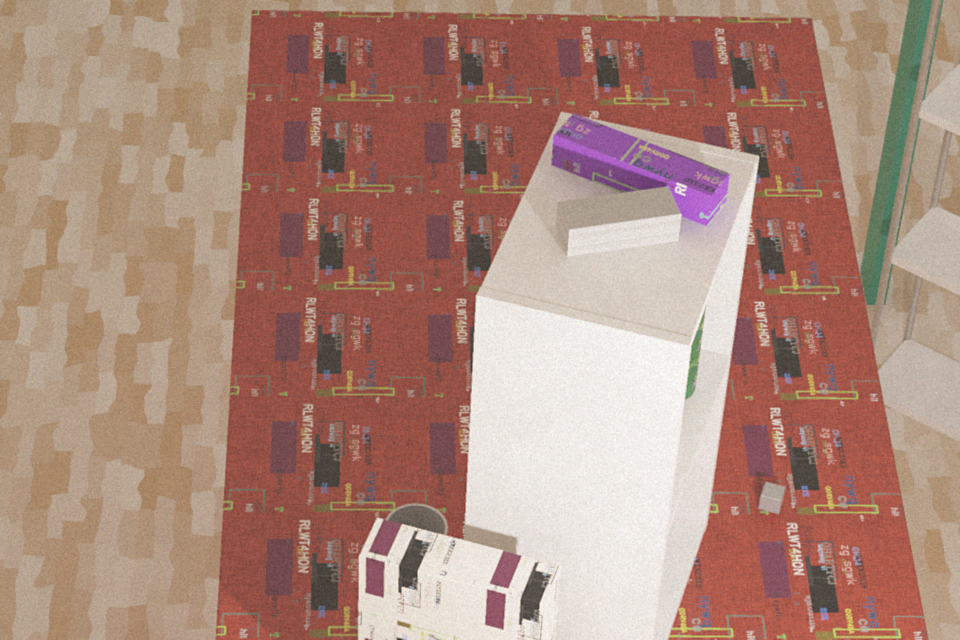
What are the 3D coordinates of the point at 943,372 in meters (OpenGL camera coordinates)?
(0.797, -0.090, -4.681)

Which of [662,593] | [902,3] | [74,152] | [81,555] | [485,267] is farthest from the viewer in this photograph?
[902,3]

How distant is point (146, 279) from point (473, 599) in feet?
7.07

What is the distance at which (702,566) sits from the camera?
313.9 centimetres

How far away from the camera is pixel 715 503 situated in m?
3.21

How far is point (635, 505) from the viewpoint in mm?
2761

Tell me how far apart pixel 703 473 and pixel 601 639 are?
289 mm

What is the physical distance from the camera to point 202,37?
17.417ft

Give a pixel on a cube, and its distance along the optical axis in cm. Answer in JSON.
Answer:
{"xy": [771, 497], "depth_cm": 318.9}

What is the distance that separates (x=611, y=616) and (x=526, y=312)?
1.388 ft

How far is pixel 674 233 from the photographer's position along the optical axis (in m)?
2.69

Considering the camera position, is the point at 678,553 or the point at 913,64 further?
the point at 913,64

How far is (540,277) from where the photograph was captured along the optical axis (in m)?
2.65

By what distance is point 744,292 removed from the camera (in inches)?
137.02

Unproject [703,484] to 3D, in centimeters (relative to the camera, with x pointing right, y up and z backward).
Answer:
(25.7, -18.9, -312.8)

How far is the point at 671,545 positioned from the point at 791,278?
0.51 metres

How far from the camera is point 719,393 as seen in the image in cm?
302.4

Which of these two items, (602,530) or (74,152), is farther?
(74,152)
